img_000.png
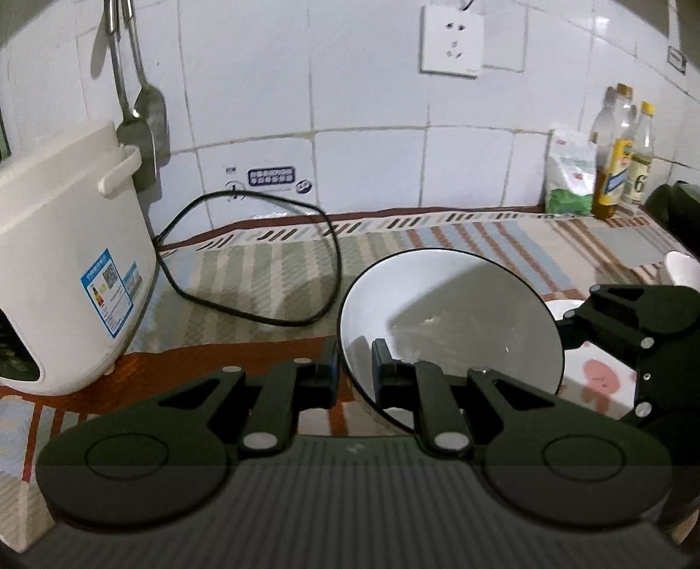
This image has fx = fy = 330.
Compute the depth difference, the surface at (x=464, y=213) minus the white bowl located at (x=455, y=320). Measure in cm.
26.2
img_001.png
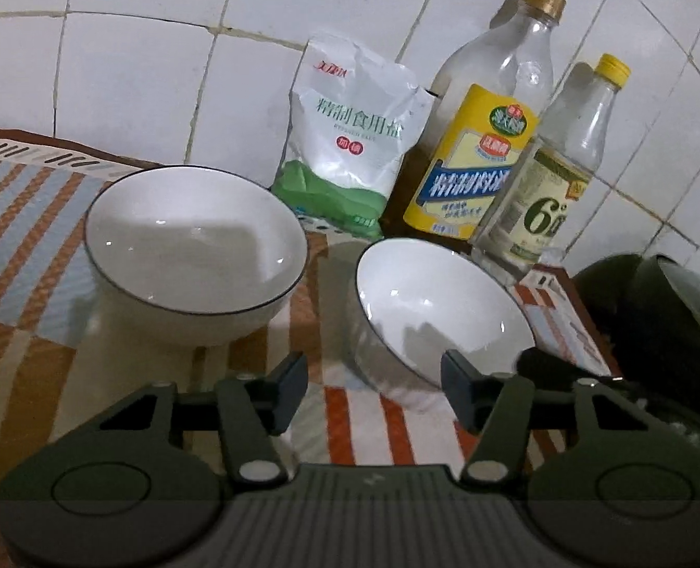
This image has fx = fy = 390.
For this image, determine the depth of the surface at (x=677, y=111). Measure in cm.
30.9
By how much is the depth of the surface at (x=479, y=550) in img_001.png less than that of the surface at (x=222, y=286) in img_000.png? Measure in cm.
30.0
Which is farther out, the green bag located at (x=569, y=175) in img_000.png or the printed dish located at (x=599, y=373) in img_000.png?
green bag
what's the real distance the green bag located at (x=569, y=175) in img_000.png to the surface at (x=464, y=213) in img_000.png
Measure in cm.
21.4
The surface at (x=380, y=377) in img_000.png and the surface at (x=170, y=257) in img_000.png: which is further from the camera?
surface at (x=170, y=257) in img_000.png
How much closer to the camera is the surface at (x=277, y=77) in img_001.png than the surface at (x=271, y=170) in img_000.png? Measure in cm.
11.8
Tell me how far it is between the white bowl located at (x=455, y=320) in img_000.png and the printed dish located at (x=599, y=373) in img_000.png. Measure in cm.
16.2
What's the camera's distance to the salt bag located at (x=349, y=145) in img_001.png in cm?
29.5
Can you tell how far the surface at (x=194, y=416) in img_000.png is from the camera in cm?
6.5
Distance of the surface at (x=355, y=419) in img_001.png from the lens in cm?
20.7
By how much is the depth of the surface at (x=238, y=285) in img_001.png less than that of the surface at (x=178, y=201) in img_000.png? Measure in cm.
15.6
